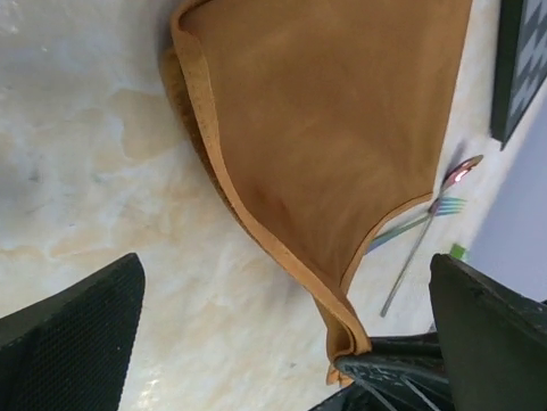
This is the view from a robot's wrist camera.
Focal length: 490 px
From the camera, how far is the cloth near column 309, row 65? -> Approx. 224 mm.
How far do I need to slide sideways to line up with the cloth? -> 10 mm to the right.
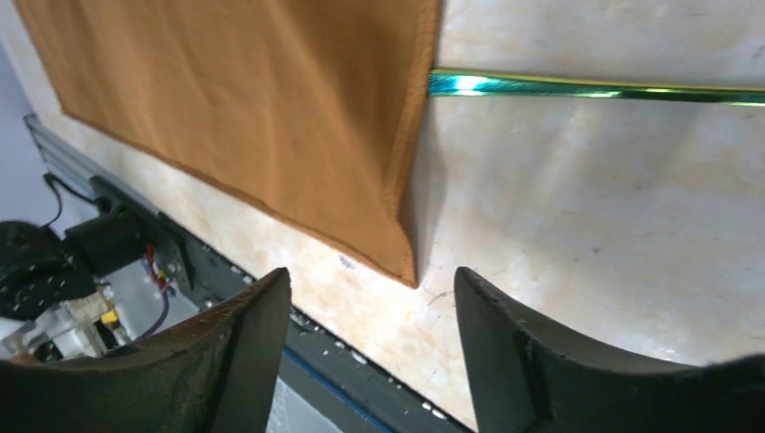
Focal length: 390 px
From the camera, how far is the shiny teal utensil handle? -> Approx. 145 mm.
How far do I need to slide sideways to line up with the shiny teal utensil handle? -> 30 mm to the right.
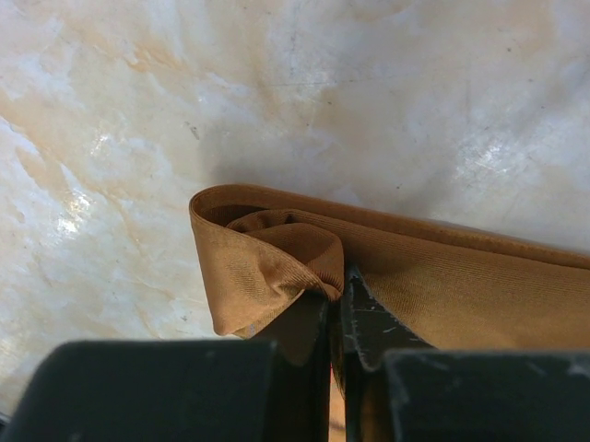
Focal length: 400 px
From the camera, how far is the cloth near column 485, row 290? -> Approx. 141 mm.
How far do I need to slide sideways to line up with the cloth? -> 52 mm to the right.
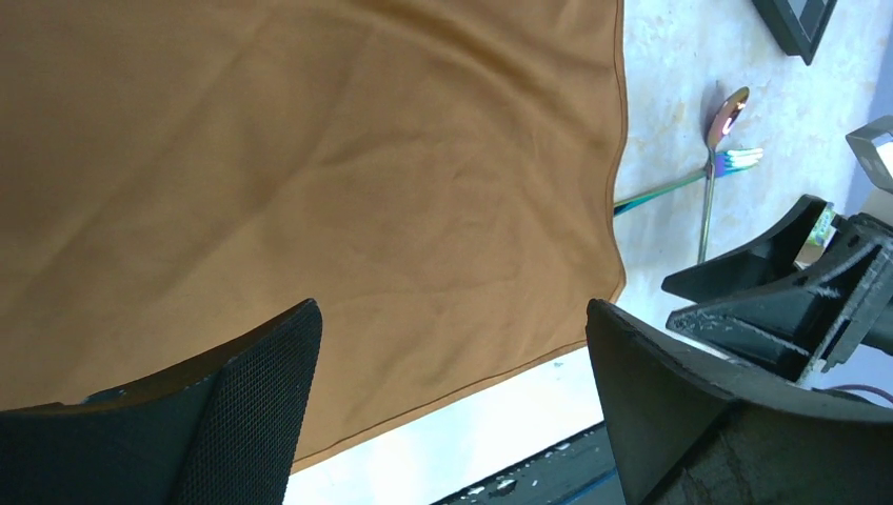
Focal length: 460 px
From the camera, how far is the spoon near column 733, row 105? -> Approx. 386 mm.
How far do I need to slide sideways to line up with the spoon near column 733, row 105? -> 239 mm to the right.
